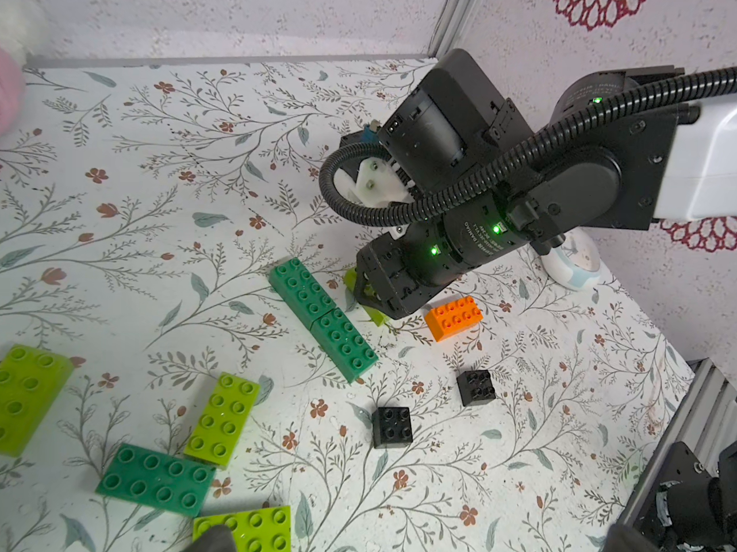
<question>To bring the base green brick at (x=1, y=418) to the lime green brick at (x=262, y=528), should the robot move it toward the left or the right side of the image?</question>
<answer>Right.</answer>
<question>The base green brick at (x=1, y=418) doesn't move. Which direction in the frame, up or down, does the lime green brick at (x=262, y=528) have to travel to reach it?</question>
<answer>Up.</answer>
